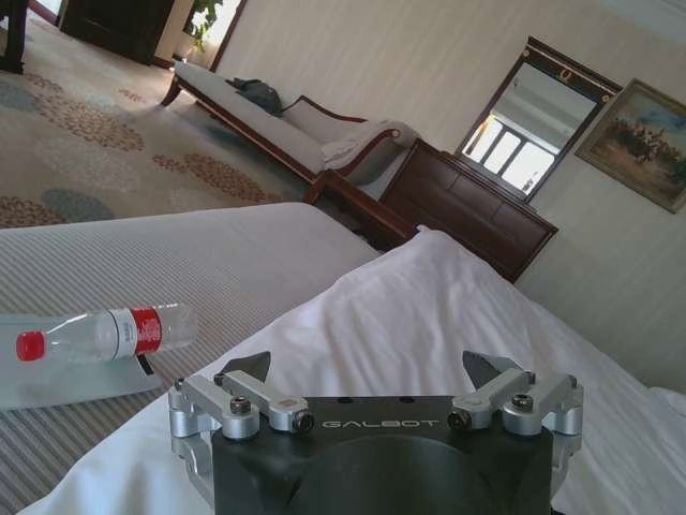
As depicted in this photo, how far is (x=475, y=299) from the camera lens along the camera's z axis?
3.529ft

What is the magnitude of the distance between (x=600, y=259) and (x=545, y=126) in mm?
1083

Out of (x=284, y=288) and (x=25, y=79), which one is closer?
(x=284, y=288)

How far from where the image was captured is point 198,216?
104.6 cm

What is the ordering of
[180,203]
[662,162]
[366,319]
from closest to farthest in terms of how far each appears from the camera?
1. [366,319]
2. [180,203]
3. [662,162]

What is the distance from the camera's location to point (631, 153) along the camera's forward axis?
9.817 feet

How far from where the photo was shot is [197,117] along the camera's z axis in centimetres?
362.6

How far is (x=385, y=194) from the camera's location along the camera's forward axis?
3.158 m

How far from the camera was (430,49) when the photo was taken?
3.321 m

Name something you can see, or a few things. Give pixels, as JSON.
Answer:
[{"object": "clear water bottle", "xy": [102, 334]}]

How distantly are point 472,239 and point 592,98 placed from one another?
4.327 ft

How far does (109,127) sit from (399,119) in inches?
83.98

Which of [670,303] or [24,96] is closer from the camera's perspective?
[24,96]

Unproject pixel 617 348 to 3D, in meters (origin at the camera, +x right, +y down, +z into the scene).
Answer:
(2.093, 0.655, 3.227)

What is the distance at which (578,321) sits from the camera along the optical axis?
3.287m

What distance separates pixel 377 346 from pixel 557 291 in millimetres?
3162

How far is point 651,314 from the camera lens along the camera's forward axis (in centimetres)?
312.1

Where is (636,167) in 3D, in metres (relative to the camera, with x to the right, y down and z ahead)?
(2.075, -0.679, 2.998)
